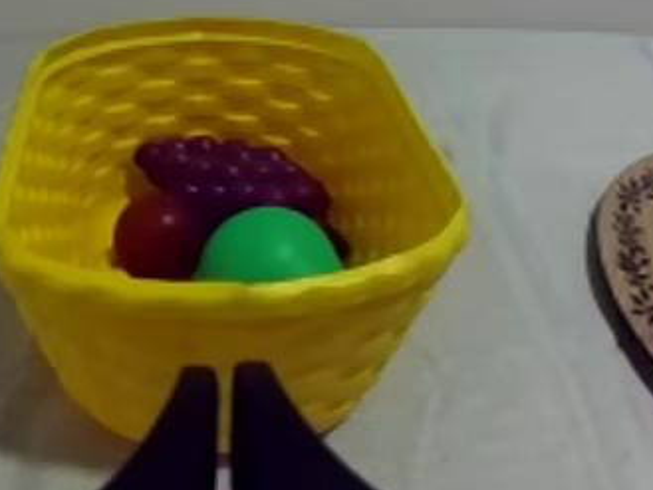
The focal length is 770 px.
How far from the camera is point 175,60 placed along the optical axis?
0.428m

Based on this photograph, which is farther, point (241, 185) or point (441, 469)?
point (241, 185)

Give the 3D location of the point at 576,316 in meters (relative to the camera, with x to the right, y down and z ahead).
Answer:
(0.137, 0.039, 0.403)

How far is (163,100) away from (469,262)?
0.201 metres

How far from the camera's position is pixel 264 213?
1.190 feet

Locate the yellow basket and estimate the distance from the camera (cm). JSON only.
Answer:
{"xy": [80, 145], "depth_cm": 41.4}

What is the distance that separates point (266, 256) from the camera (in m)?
0.341

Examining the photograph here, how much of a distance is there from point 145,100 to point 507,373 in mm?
253

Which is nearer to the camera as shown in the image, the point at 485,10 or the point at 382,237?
the point at 382,237

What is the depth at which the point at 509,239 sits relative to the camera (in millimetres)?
453

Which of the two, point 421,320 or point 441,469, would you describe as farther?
point 421,320

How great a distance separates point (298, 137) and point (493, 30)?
1.089 feet

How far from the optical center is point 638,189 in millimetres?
484

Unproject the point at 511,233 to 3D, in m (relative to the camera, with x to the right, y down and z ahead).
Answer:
(0.112, -0.006, 0.458)

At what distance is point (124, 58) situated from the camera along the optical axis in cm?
41.4

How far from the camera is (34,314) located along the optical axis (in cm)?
26.9

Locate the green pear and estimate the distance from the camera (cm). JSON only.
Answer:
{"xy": [266, 248], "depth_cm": 34.4}

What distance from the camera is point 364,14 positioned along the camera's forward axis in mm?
689

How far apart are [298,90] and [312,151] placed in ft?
0.121

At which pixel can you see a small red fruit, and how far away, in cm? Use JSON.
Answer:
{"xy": [155, 239], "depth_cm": 37.7}
